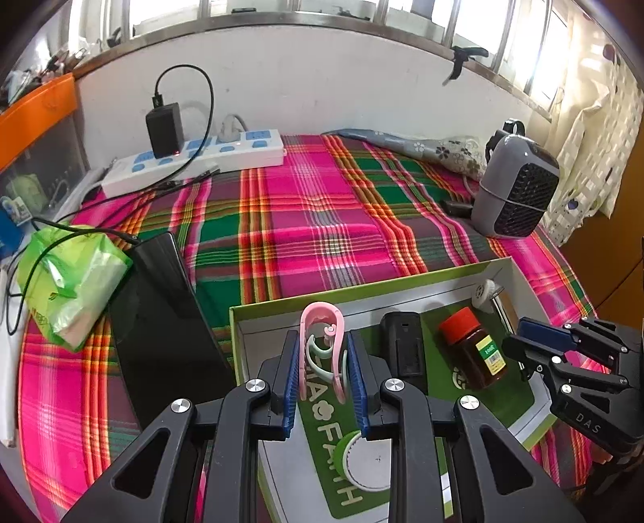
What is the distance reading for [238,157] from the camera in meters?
0.265

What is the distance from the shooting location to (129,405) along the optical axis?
0.360ft

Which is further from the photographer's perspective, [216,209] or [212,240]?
[216,209]

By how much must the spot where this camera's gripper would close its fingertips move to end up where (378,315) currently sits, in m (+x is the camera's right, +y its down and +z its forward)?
(0.041, -0.005, 0.041)

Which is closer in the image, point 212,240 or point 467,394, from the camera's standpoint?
point 467,394

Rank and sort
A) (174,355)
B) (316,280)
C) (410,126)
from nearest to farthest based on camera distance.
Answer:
(174,355)
(316,280)
(410,126)

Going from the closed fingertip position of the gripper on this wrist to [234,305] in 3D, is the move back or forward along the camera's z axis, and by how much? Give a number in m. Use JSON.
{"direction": "forward", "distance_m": 0.035}

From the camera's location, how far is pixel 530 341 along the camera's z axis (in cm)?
12.2

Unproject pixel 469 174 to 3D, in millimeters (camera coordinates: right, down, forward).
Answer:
(244, -164, 333)

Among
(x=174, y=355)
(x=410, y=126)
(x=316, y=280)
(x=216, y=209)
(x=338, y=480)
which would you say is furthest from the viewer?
(x=410, y=126)

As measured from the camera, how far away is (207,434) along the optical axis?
59mm

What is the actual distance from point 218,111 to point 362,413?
43.2 cm

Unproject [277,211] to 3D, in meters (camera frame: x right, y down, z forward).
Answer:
(-0.042, -0.060, 0.230)

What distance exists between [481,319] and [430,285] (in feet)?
0.219

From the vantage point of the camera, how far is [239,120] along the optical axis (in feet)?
1.100

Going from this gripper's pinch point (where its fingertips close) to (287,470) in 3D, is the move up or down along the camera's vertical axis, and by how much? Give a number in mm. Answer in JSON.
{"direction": "down", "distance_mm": 75}

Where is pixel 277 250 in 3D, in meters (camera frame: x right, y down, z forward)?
(-0.035, -0.019, 0.198)

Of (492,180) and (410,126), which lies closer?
(492,180)

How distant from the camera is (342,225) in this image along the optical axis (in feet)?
0.715

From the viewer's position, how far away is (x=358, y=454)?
0.295 ft

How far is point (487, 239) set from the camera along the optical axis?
0.815ft

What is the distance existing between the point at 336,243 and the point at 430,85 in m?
0.384

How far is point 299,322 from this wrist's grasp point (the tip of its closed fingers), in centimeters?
3.1

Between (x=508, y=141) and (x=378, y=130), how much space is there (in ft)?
0.883

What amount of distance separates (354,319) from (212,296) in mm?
103

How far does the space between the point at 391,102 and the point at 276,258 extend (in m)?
0.367

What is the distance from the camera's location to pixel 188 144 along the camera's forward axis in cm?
27.3
